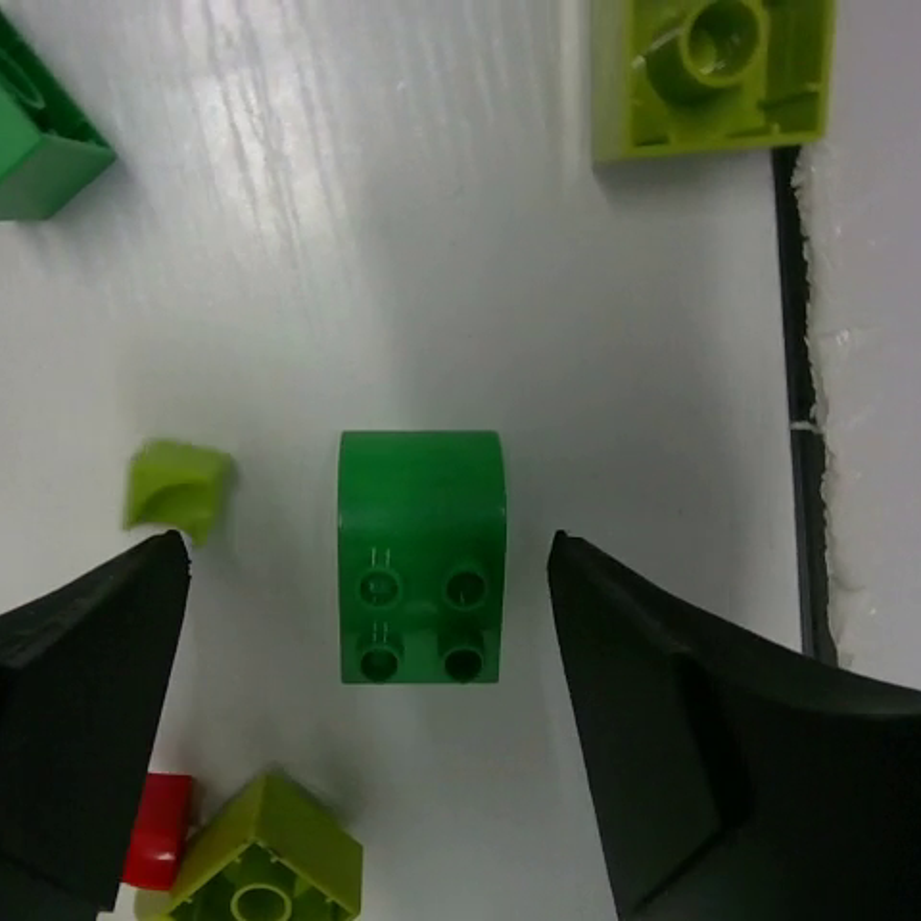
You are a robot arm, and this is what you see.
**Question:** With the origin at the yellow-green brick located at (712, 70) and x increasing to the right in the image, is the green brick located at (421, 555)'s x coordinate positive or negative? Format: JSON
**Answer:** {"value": "negative"}

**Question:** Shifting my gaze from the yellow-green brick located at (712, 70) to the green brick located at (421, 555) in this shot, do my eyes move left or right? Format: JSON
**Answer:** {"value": "left"}

